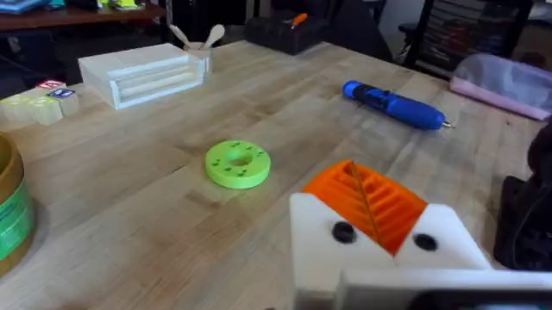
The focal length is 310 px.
Quick one: is the blue screwdriver located at (418,114) under 0.09 m wide? Write 1 for yes and 0 for no. Answer: 1
What does the wooden box located at (133,76) measure lengthwise, in metres? Leave out the unit. Answer: 0.213
What is the length of the blue screwdriver located at (418,114) at its widest or tallest, whichever is longer, in metres? Leave out the unit. Answer: 0.236
So which is further, the small black screw located at (343,232) or the blue screwdriver located at (418,114)? Answer: blue screwdriver
